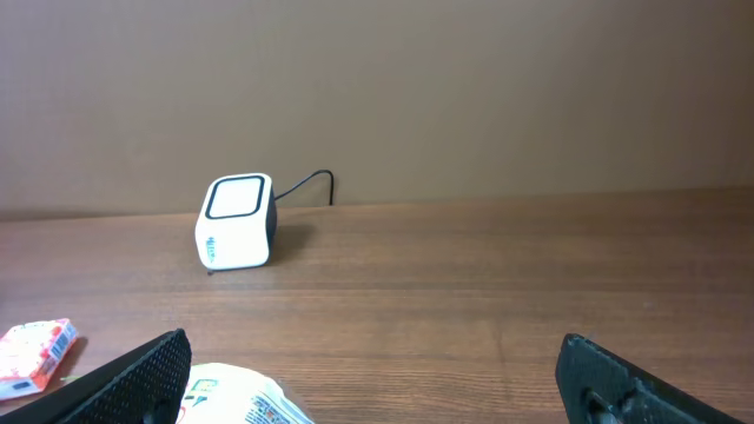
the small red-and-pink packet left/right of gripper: Left
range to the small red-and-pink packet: 357 mm
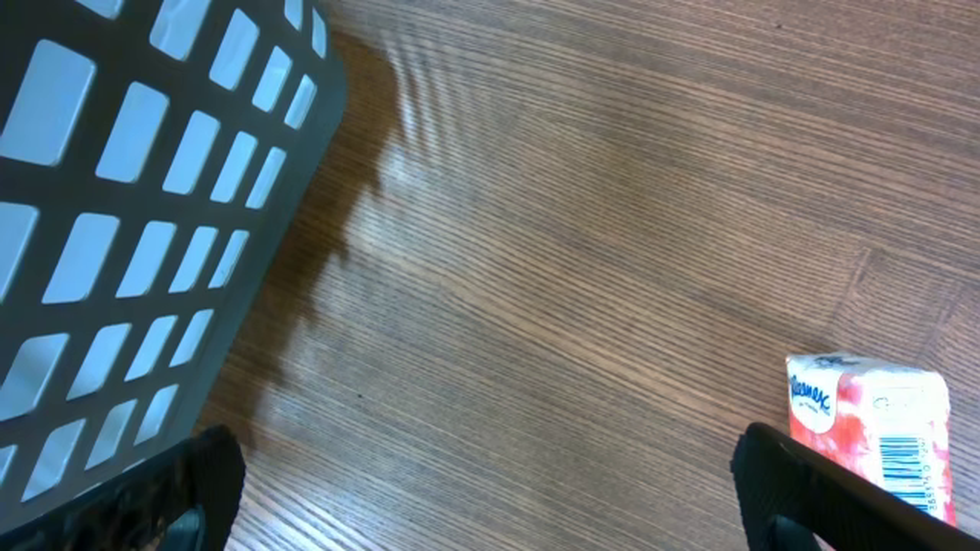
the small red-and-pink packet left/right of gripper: Right
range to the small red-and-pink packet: 162 mm
